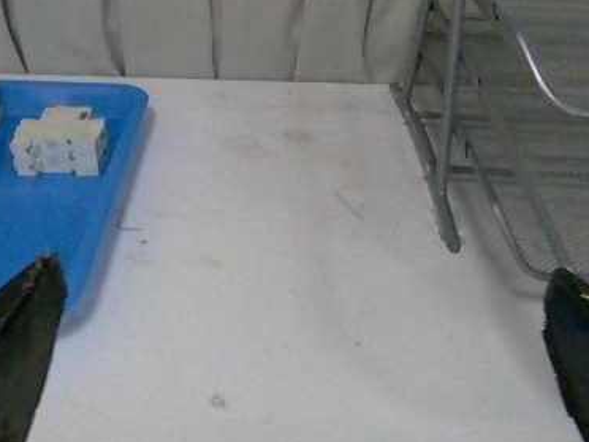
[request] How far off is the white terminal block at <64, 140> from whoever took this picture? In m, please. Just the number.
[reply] 0.553
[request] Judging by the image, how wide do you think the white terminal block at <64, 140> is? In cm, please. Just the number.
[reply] 7.9
